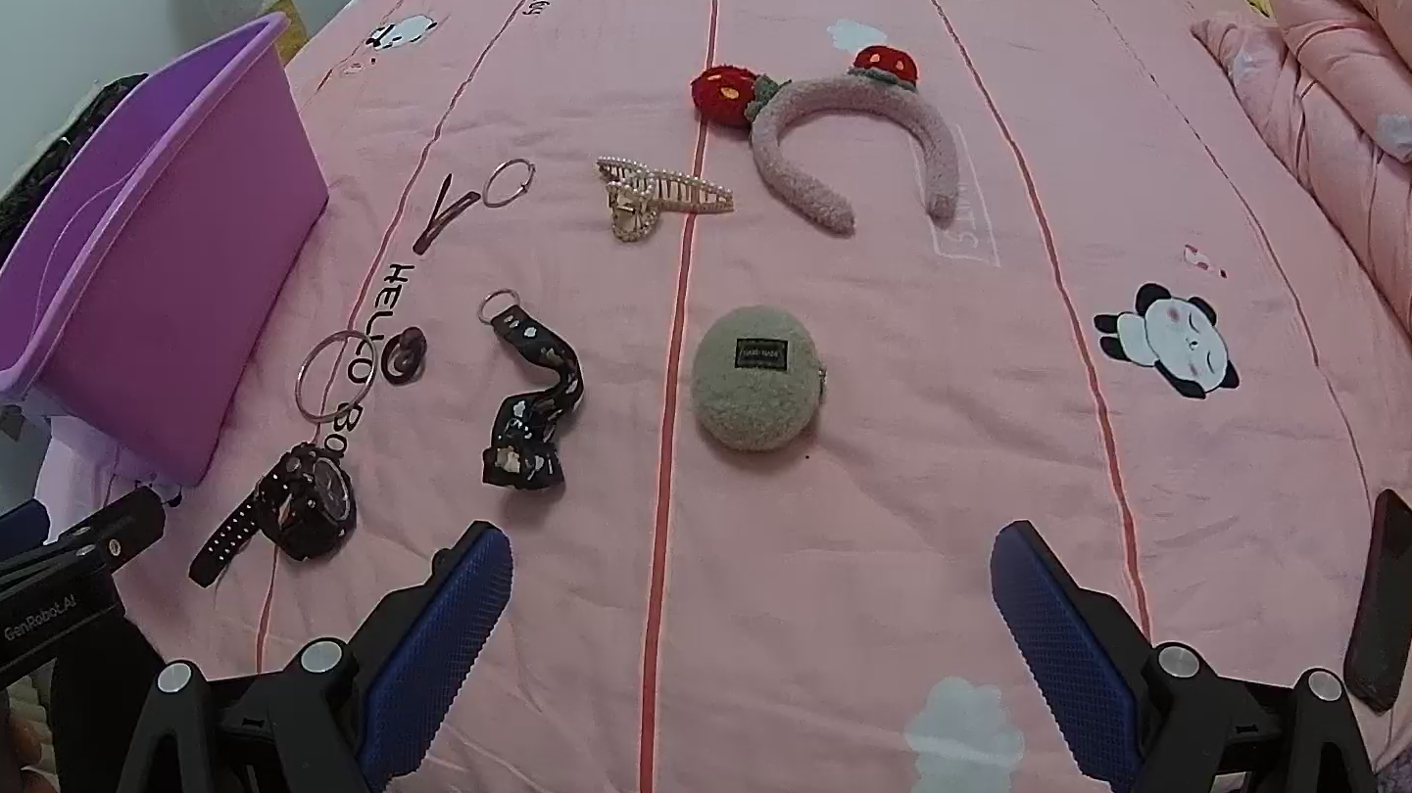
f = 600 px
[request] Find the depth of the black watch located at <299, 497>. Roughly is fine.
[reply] Approx. 10 in
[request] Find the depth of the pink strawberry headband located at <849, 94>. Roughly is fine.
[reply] Approx. 17 in
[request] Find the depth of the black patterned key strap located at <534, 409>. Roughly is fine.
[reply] Approx. 12 in
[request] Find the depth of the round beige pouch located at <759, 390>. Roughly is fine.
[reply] Approx. 11 in
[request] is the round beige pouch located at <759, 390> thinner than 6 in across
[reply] Yes
